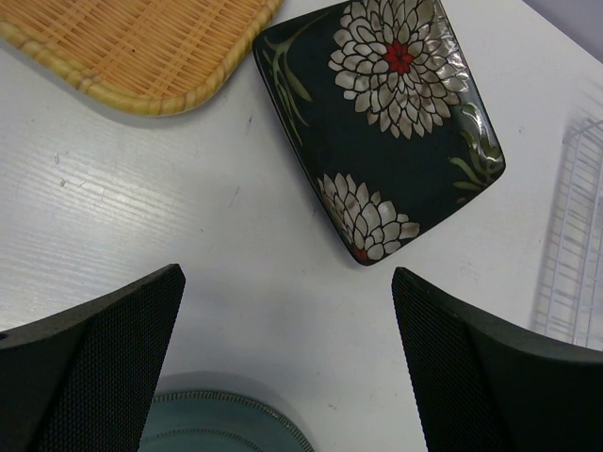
(1) I want to know how far the black floral plate at pixel column 386, row 122 is from the camera.
[A] 3.2cm [B] 14.7cm [C] 6.8cm [D] 31.6cm
Solution: D
(2) Point column 529, row 419 or the orange plate at pixel column 141, row 47, farther from camera?
[A] point column 529, row 419 [B] the orange plate at pixel column 141, row 47
Solution: B
(3) Estimate the extra distance from the camera to point column 199, row 248 compared with point column 500, row 353.
[A] 10.2cm [B] 19.2cm [C] 67.5cm [D] 36.0cm
Solution: B
(4) Please determine whether point column 549, row 320 is closer to the camera than point column 186, row 251.
[A] Yes [B] No
Solution: B
(5) how much deeper in the frame is point column 274, row 202 than point column 37, row 243
[A] 5.9cm [B] 11.2cm [C] 20.9cm [D] 3.2cm
Solution: A
